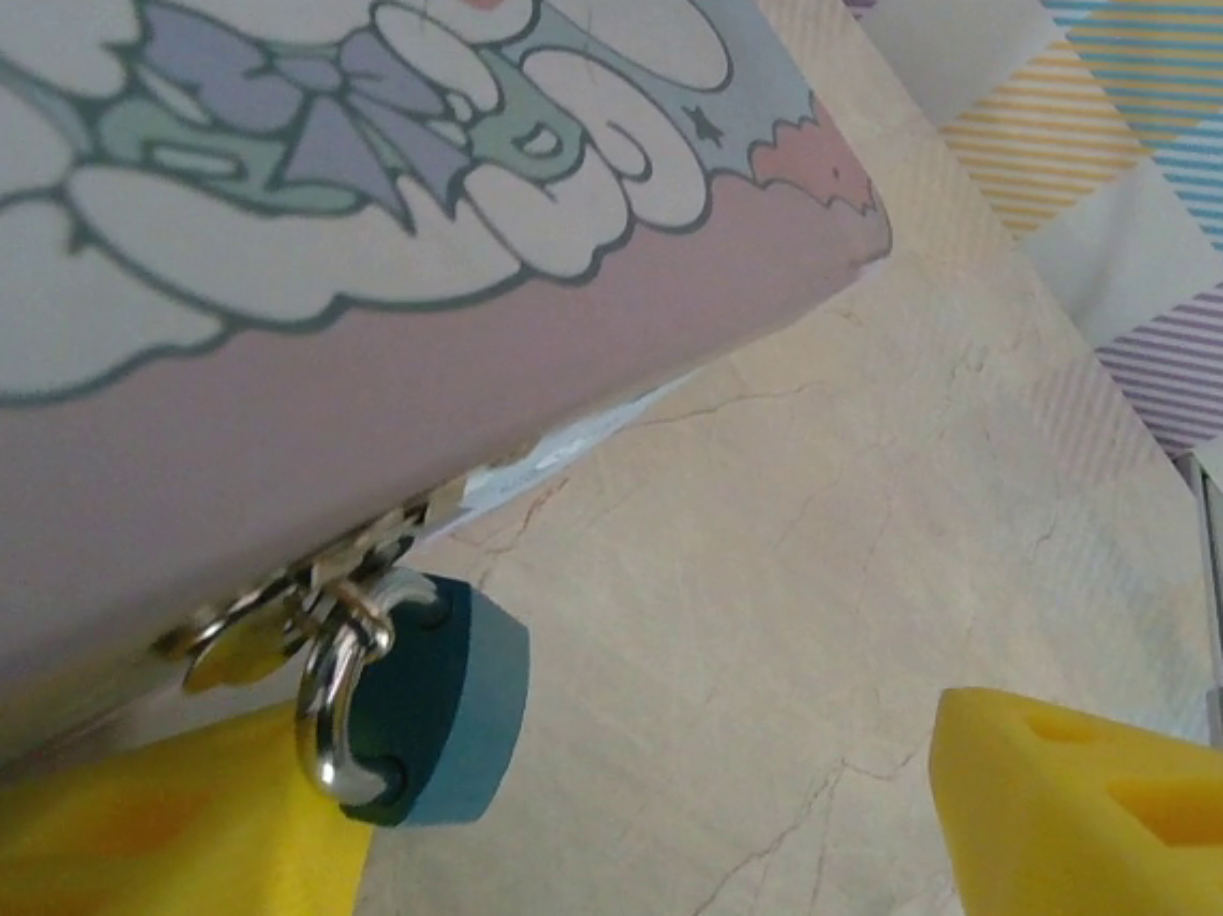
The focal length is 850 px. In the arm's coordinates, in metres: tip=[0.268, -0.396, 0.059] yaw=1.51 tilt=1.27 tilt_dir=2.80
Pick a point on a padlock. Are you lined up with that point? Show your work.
Padlock: at (413, 704)
Going straight down, the gripper lands at: (465, 814)
Offset right in the image ≈ -0.027 m
Offset up in the image ≈ -0.002 m
Image right, in the arm's axes = (cos(yaw), sin(yaw)) = (cos(1.51), sin(1.51)) = (0.061, 0.998)
Image up, in the arm's axes = (-sin(yaw), cos(yaw)) = (-0.998, 0.061)
Move = offset right * image right + offset up * image up = -0.027 * (0.061, 0.998) + (-0.002) * (-0.998, 0.061) = (0.000, -0.027) m
Target = tip + move = (0.268, -0.396) + (0.000, -0.027) = (0.268, -0.423) m
Distance to move = sqrt(0.000^2 + (-0.027)^2) = 0.027 m
Lined up (within 0.02 m)? 0.027 >= 0.02, so no
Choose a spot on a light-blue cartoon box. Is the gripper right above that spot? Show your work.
Light-blue cartoon box: at (299, 222)
Going straight down, the gripper lands at: (465, 814)
Offset right in the image ≈ -0.058 m
Offset up in the image ≈ 0.011 m
Image right, in the arm's axes = (cos(yaw), sin(yaw)) = (cos(1.51), sin(1.51)) = (0.061, 0.998)
Image up, in the arm's axes = (-sin(yaw), cos(yaw)) = (-0.998, 0.061)
Move = offset right * image right + offset up * image up = -0.058 * (0.061, 0.998) + 0.011 * (-0.998, 0.061) = (-0.015, -0.057) m
Target = tip + move = (0.268, -0.396) + (-0.015, -0.057) = (0.253, -0.453) m
Distance to move = sqrt((-0.015)^2 + (-0.057)^2) = 0.059 m
Lined up (within 0.02 m)? 0.059 >= 0.02, so no
